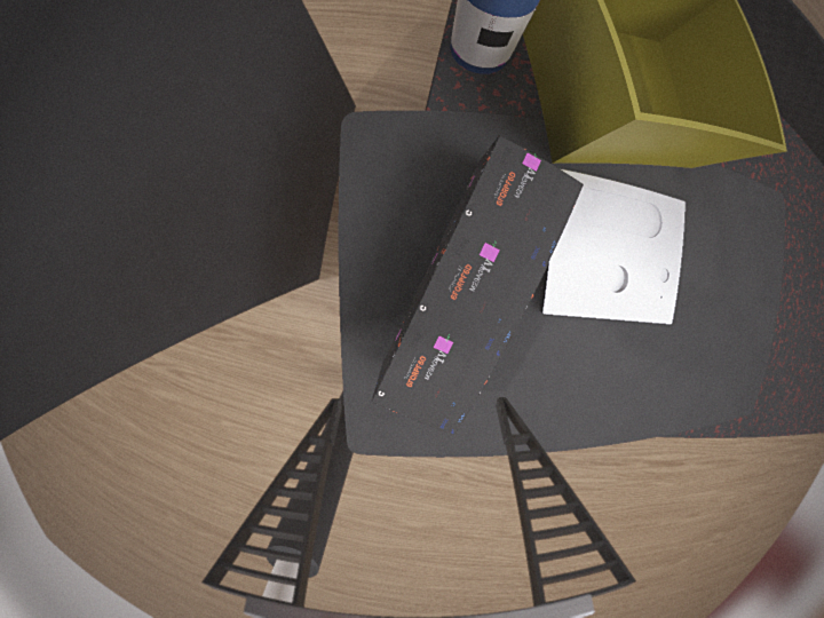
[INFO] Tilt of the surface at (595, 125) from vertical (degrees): 0
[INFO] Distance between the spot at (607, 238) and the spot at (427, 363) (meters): 0.23
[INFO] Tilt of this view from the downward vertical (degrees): 12
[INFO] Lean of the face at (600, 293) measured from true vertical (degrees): 90
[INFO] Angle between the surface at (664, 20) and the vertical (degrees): 0
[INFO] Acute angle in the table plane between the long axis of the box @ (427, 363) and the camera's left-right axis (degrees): 65
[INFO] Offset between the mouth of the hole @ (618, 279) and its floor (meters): 0.01
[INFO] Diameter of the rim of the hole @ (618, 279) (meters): 0.03
